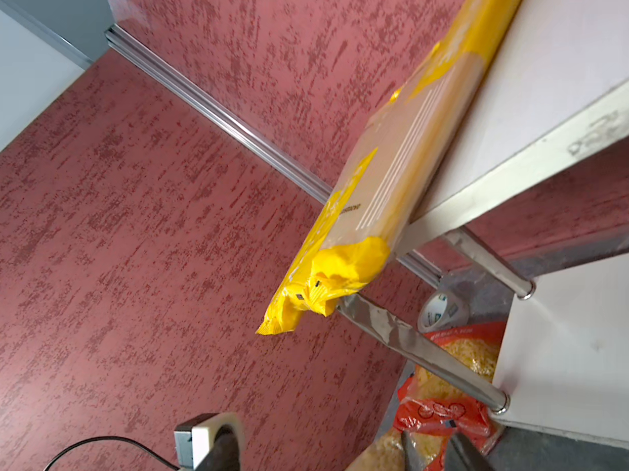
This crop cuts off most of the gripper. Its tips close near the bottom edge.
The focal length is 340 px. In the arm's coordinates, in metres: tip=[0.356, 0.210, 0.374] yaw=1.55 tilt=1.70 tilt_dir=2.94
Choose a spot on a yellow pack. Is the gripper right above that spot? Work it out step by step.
Yellow pack: at (401, 145)
Going straight down, the gripper lands: below the image
Gap right in the image ≈ 0.094 m
Gap up in the image ≈ 0.137 m
Image right, in the arm's axes = (cos(yaw), sin(yaw)) = (cos(1.55), sin(1.55)) = (0.021, 1.000)
Image up, in the arm's axes = (-sin(yaw), cos(yaw)) = (-1.000, 0.021)
Move = gap right × image right + gap up × image up = 0.094 × (0.021, 1.000) + 0.137 × (-1.000, 0.021) = (-0.135, 0.097) m
Goal = tip + move = (0.356, 0.210) + (-0.135, 0.097) = (0.221, 0.307) m
Length of the move = √((-0.135)² + 0.097²) = 0.166 m
Lined up (within 0.02 m)? 0.166 ≥ 0.02, so no
